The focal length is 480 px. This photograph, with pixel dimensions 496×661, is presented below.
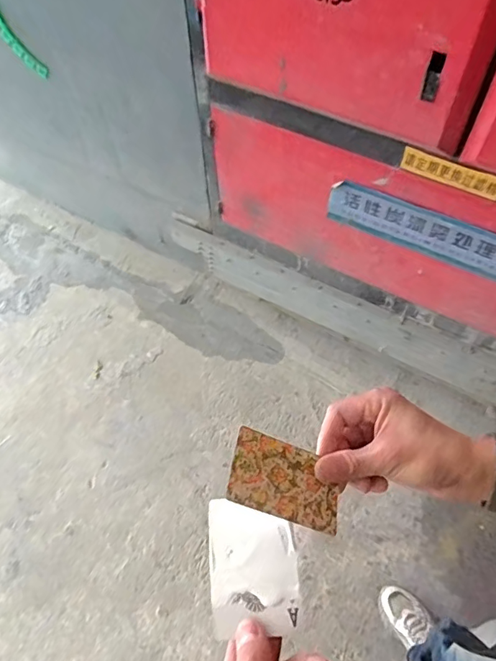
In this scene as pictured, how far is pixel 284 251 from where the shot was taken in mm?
1403

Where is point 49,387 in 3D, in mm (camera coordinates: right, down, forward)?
(-635, 184, 1531)

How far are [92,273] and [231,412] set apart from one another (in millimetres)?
748

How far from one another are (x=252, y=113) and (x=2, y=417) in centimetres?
112.9

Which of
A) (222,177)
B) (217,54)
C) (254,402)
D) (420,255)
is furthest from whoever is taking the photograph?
(254,402)

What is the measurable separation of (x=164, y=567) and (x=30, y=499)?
425mm

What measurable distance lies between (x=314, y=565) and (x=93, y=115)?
4.514 feet

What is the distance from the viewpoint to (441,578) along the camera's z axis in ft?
4.019

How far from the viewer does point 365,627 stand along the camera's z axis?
46.17 inches

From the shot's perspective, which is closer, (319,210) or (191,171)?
(319,210)

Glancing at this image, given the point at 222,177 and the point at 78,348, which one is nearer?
the point at 222,177

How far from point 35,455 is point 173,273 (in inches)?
29.41

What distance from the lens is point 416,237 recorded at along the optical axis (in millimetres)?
1105

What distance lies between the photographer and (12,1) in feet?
3.916

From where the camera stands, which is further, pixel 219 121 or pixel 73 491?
pixel 73 491

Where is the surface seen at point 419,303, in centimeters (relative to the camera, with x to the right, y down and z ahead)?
(45.1, -6.9, 126.1)

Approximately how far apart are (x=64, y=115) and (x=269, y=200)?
67.3cm

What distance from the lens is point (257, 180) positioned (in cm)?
122.7

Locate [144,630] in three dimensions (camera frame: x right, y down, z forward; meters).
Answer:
(-0.264, 0.767, 1.183)

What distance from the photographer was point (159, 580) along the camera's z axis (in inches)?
49.69

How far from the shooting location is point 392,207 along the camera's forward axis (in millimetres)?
1085

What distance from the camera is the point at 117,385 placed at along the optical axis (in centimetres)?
155.0

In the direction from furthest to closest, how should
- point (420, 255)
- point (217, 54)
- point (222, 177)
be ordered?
point (222, 177) > point (420, 255) > point (217, 54)
